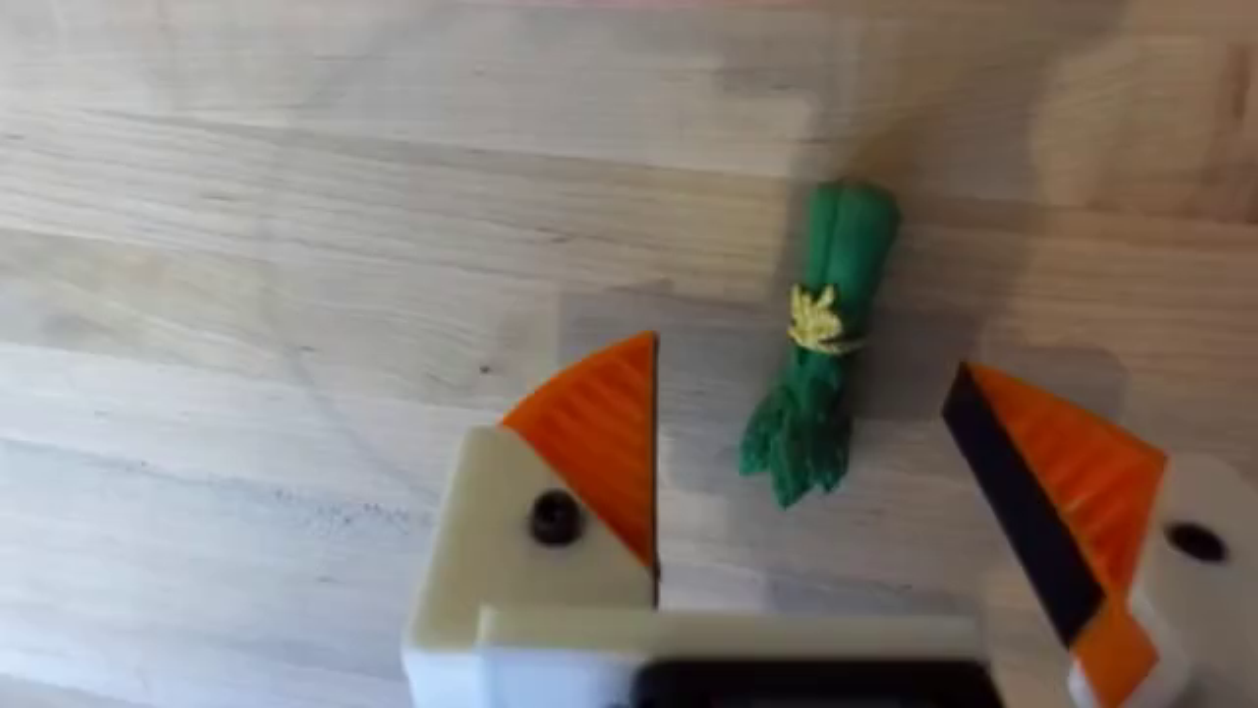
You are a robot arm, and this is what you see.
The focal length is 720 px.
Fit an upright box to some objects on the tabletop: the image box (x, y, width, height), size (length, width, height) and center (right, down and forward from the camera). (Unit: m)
green toy vegetable bundle: [739, 181, 161, 326], [0.094, 0.032, 0.026], [0.059, -0.004, 0.216] m

